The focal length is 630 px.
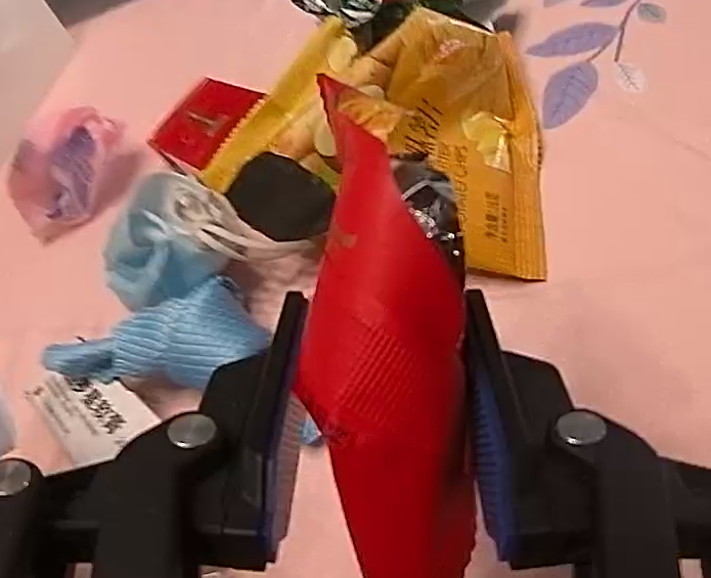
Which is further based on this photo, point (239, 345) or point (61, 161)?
point (61, 161)

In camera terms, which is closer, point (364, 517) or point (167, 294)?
point (364, 517)

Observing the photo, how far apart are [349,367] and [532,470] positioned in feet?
0.09

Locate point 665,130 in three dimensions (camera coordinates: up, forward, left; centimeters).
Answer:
(6.4, 24.1, -13.3)

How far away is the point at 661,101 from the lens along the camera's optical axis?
25.0 centimetres

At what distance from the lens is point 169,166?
0.37 meters

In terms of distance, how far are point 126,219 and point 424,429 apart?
21.6cm

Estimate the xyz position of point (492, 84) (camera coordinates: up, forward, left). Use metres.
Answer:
(0.089, 0.264, -0.061)

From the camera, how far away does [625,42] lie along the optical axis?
0.28m

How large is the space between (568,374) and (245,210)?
0.14 m

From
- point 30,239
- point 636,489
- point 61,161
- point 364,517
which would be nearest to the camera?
point 636,489

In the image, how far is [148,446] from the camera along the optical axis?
0.08 m

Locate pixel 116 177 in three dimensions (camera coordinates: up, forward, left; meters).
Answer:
(0.067, 0.388, 0.157)

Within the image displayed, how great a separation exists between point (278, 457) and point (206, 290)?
0.587 feet

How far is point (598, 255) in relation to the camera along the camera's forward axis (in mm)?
229

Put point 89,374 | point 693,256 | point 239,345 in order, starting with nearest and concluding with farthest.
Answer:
point 693,256
point 239,345
point 89,374

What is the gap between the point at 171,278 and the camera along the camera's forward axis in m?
0.26

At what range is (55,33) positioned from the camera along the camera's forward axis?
526 mm

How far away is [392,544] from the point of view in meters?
0.09

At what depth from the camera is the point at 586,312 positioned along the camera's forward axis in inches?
8.65

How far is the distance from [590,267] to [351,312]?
0.17 metres

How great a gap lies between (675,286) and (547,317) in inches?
1.92

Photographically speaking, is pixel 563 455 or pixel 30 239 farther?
pixel 30 239
